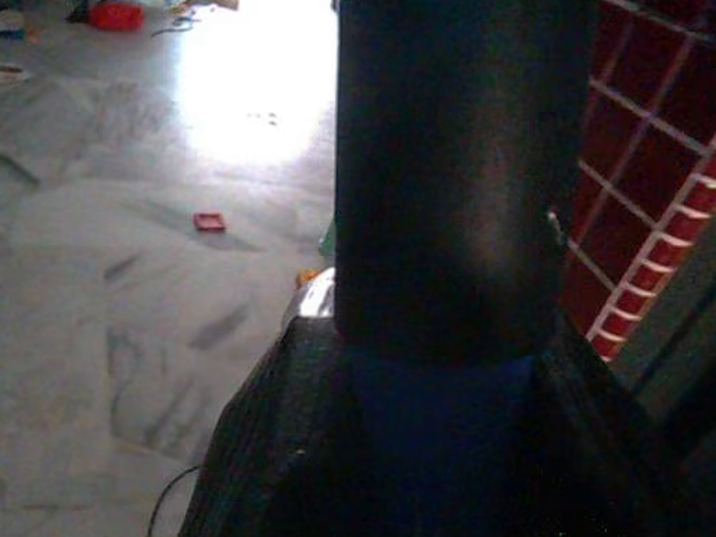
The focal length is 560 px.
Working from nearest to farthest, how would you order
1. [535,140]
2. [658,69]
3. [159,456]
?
[535,140]
[658,69]
[159,456]

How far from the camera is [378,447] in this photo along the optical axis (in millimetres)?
65

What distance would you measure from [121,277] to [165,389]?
1.019ft

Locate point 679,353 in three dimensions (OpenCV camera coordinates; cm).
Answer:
(20.0, 5.3, 34.8)

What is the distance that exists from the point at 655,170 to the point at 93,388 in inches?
36.07

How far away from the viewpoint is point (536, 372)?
0.215 ft

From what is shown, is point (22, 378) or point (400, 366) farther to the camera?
point (22, 378)

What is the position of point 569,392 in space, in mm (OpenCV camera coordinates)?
(23, 14, 62)

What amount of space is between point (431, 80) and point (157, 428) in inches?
38.13

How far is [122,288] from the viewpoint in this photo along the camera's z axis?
1.142 meters

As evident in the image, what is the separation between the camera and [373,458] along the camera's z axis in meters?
0.065

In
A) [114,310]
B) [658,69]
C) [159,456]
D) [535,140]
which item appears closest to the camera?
[535,140]

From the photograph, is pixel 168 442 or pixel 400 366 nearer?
pixel 400 366

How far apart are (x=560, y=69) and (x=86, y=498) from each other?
937mm

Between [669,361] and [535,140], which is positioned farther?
[669,361]

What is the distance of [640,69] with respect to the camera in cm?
33.5

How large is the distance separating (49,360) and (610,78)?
3.171ft

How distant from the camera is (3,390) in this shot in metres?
0.911

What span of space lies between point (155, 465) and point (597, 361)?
3.022 feet

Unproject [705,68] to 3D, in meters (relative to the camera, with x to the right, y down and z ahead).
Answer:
(0.185, -0.106, 0.295)

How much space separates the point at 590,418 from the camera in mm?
60

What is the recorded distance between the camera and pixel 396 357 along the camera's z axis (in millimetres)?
61

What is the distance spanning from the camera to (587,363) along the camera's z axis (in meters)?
0.067
